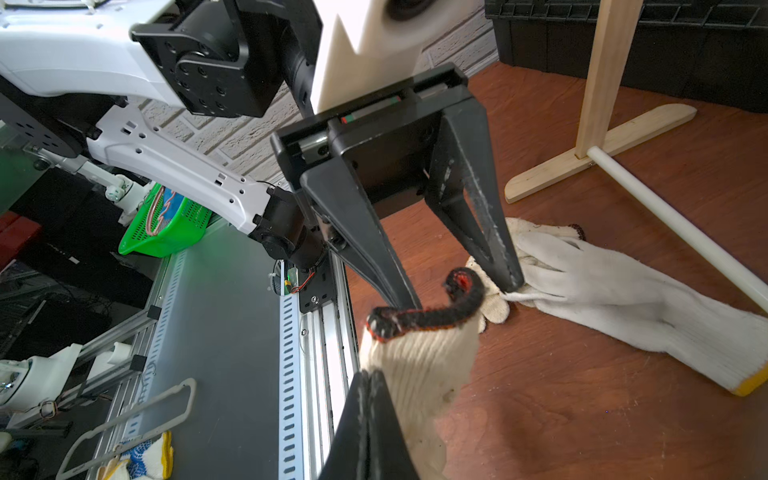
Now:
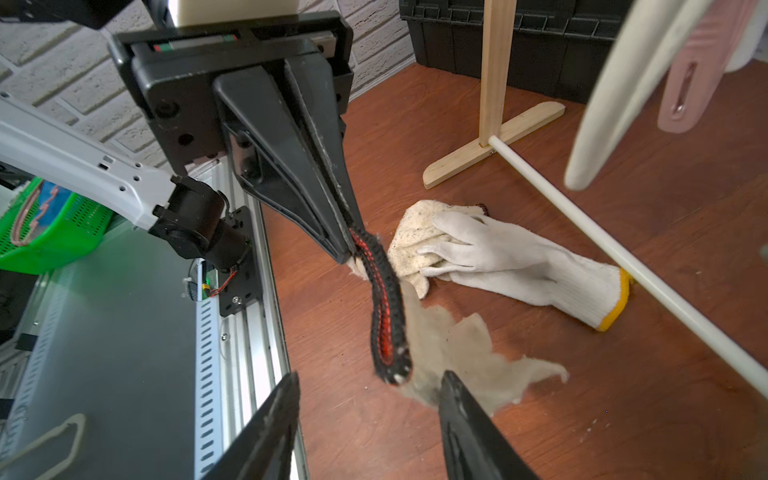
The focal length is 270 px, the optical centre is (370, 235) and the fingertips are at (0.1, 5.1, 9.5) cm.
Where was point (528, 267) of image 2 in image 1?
[636, 304]
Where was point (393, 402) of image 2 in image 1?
[466, 425]
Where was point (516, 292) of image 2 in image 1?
[618, 331]
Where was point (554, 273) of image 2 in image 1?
[672, 316]
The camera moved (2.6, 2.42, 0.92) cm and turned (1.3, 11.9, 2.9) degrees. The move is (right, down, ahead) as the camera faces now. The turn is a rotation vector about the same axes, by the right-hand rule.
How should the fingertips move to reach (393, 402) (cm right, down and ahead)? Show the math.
Same point in image 1: (466, 425)
Lens distortion: small
Corrected for the turn = (466, 425) rotated by (-1.3, -11.9, -2.9) degrees = (416, 420)
Disparity in x = 416 - 393 = 23 px
Pixels from centre = 416 - 370 = 46 px
Depth = (focal length · move right - pixels from centre · move ahead) / disparity = (270 · 2.6 - 46 · 0.92) / 23 = (702 - 42.32) / 23 = 659.68 / 23 = 28.7 cm
Right of the camera ≈ 2.5 cm
Down from the camera ≈ 16.6 cm
Offset = (right, down, depth) - fingertips = (2.5, 16.6, 28.7) - (0.1, 5.1, 9.5) = (2.4, 11.5, 19.2) cm
Is that point where the fingertips would close? no
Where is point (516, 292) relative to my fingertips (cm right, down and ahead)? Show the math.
Same point in image 1: (618, 331)
Lens distortion: small, but non-square pixels can throw off triangulation
Depth ≈ 29.3 cm
Right of the camera ≈ 15.9 cm
Down from the camera ≈ 5.8 cm
Offset = (right, down, depth) - fingertips = (15.9, 5.8, 29.3) - (0.1, 5.1, 9.5) = (15.8, 0.7, 19.8) cm
Is that point where the fingertips would close? no
